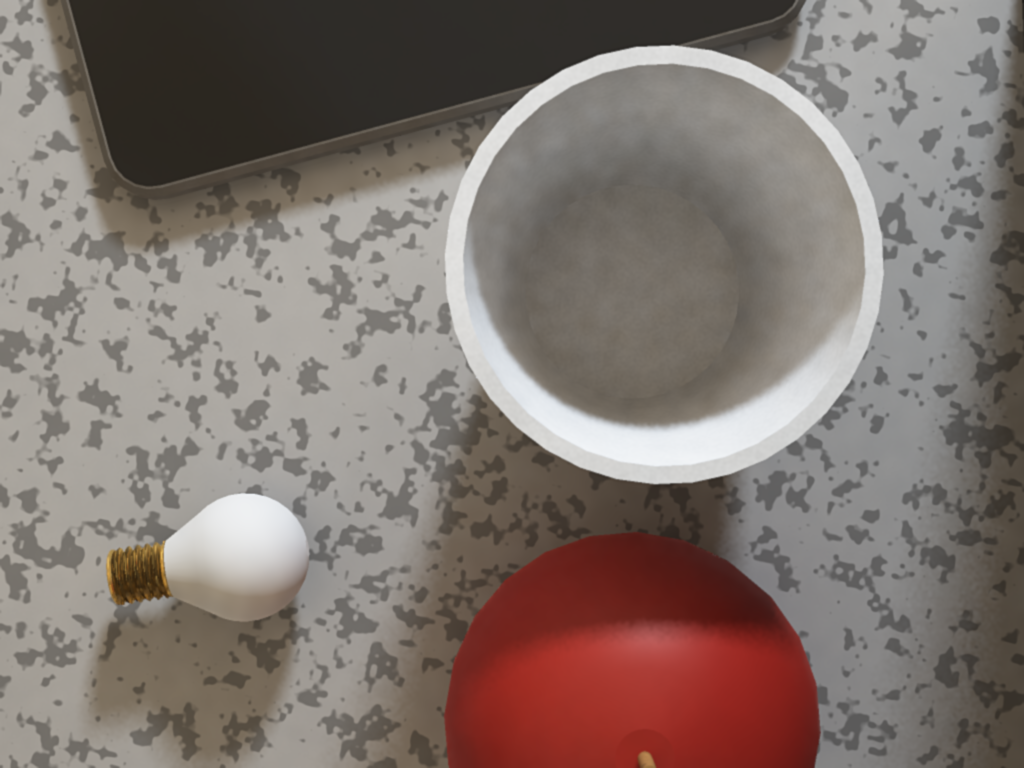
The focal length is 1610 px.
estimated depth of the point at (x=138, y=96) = 335 mm
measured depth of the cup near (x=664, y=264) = 339 mm
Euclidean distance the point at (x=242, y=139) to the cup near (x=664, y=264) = 92 mm
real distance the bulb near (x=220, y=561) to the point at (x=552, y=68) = 122 mm
